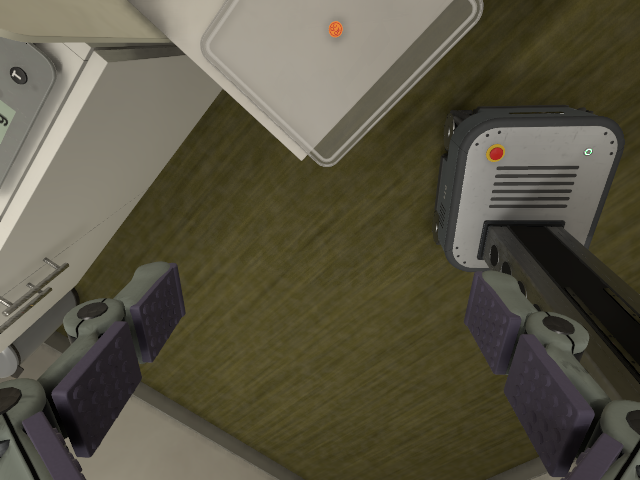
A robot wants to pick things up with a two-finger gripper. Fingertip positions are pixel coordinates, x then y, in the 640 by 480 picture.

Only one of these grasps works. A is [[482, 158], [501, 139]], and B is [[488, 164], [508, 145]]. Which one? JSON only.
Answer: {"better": "B", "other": "slips"}

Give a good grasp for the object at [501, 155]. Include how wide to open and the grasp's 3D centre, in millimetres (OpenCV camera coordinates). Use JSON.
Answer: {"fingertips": [[489, 166], [503, 139]], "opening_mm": 76, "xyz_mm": [461, -227, 969]}

